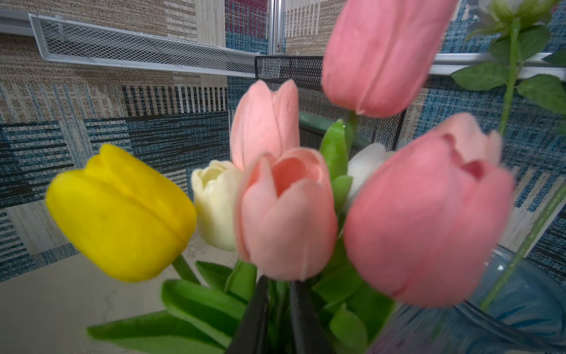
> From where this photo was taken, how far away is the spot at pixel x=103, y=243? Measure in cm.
6 cm.
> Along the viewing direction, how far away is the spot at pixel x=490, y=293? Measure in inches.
7 in.
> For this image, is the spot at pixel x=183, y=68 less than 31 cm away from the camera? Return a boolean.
False
